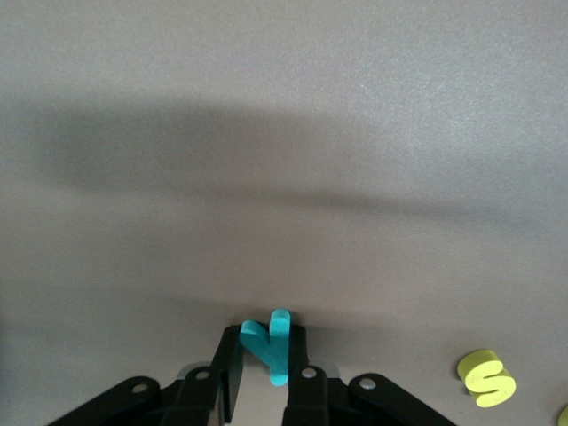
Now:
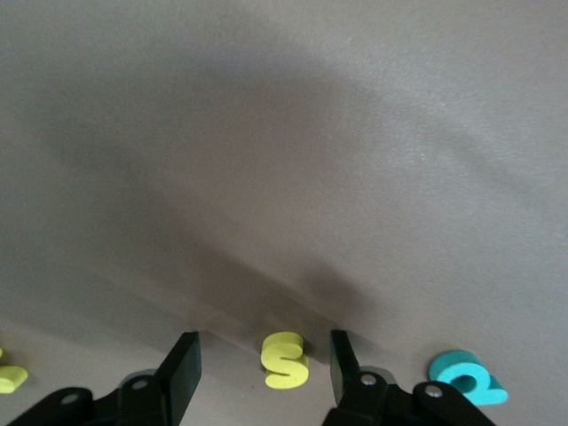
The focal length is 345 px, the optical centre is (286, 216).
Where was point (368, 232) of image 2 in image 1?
[522, 235]
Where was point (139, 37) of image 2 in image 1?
[269, 161]
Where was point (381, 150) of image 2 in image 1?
[508, 161]
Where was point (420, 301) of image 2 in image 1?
out of view
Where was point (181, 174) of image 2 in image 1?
[339, 255]
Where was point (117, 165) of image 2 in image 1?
[282, 270]
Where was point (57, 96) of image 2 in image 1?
[217, 235]
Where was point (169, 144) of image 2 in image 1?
[321, 234]
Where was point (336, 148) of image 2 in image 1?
[467, 177]
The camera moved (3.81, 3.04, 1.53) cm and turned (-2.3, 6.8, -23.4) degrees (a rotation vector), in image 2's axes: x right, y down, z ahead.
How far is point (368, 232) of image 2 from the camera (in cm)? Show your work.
Same point in image 1: (522, 235)
Lens distortion: small
Corrected for the turn = (522, 235) rotated by (2.3, -6.8, 23.4) degrees = (444, 298)
Shift in x = 444 - 368 = 76 px
Pixels from centre = 444 - 286 = 158 px
Depth = (focal length * move right - pixels from centre * move ahead) / shift = (345 * 3.81 - 158 * 1.53) / 76 = (1314.45 - 241.74) / 76 = 1072.71 / 76 = 14.1 cm
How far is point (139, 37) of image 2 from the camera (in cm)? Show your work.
Same point in image 1: (269, 161)
Lens distortion: small
Corrected for the turn = (269, 161) rotated by (2.3, -6.8, 23.4) degrees = (255, 136)
Shift in x = 255 - 139 = 116 px
Pixels from centre = 255 - 286 = -31 px
Depth = (focal length * move right - pixels from centre * move ahead) / shift = (345 * 3.81 - (-31) * 1.53) / 116 = (1314.45 - (-47.43)) / 116 = 1361.88 / 116 = 11.7 cm
